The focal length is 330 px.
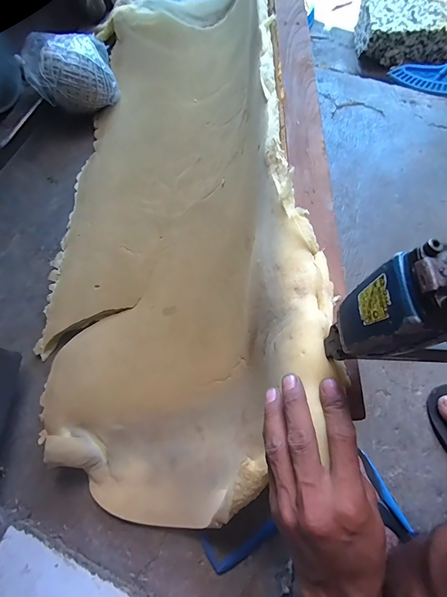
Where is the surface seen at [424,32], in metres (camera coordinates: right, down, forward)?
(0.582, -0.769, 0.955)

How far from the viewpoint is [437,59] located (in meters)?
1.00

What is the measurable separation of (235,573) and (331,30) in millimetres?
1507

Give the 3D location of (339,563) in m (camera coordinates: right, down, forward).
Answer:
(0.081, 0.186, 0.231)

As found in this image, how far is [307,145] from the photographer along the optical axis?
38.6 cm

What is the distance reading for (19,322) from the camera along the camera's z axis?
2.153 ft

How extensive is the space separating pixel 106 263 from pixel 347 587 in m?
0.61

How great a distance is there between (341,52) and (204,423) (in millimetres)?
1205

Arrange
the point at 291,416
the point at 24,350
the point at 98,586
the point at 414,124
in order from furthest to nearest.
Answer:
the point at 414,124
the point at 24,350
the point at 98,586
the point at 291,416

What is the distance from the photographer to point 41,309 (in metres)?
0.68

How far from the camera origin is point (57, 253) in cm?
70.3

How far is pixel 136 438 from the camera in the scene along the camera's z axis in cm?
55.8

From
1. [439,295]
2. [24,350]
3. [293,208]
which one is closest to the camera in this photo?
[439,295]

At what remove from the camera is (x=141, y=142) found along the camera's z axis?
0.78 metres

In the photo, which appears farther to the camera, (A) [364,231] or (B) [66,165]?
(B) [66,165]

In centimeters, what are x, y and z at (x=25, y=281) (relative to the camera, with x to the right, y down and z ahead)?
(-42.1, -3.6, 70.1)

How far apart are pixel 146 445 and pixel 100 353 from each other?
189 millimetres

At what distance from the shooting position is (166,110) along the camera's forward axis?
2.655 ft

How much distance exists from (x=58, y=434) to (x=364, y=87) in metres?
1.03

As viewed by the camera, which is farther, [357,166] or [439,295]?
[357,166]

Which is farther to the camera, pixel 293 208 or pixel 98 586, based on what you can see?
pixel 98 586

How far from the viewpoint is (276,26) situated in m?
0.47

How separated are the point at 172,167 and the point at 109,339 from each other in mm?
412
